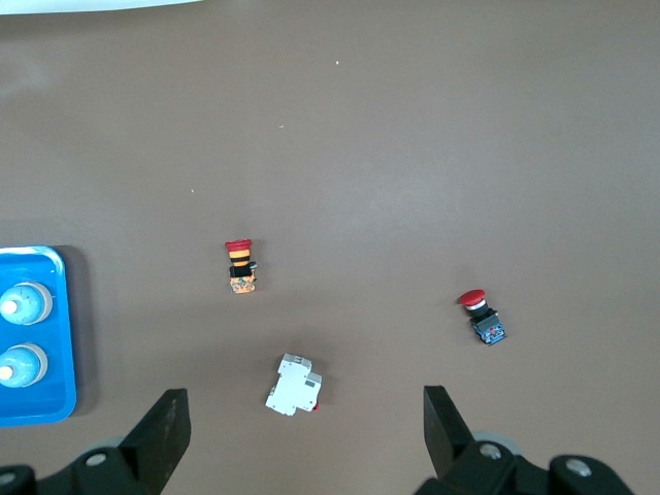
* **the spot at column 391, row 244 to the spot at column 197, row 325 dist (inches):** 12.7
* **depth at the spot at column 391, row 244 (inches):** 24.0
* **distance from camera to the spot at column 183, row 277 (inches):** 24.1
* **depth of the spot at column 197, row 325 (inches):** 24.1
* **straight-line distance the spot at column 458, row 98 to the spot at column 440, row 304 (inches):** 12.4
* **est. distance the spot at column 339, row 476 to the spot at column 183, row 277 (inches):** 15.5
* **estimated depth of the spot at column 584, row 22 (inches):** 23.5
